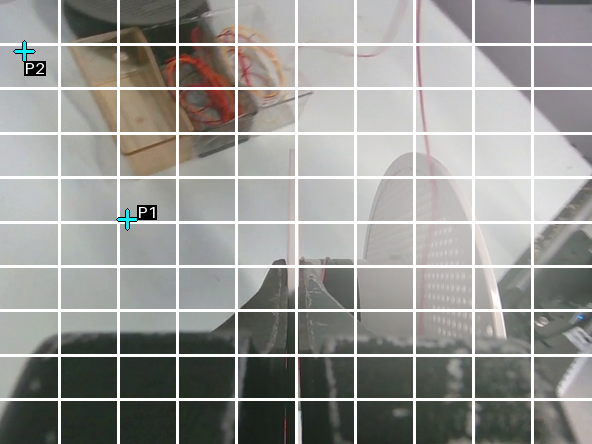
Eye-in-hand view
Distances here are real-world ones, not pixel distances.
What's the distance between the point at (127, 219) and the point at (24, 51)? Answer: Roughly 265 millimeters.
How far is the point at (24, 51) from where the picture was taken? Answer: Roughly 457 millimeters.
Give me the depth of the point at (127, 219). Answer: Roughly 417 millimeters.
